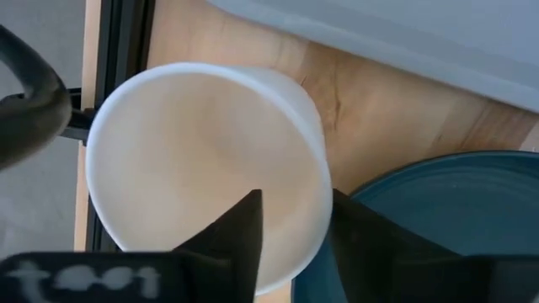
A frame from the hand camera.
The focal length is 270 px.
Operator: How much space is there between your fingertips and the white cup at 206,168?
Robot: It's 2.4 inches.
